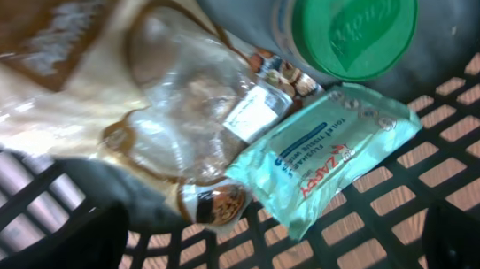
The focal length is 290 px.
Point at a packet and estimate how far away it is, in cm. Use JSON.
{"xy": [325, 146], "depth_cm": 19.4}
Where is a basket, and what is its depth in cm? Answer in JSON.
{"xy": [476, 152], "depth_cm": 18.0}
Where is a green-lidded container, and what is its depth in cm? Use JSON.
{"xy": [345, 12], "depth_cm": 14.9}
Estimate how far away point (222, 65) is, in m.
0.20
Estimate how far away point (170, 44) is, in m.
0.18
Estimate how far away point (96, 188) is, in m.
0.23
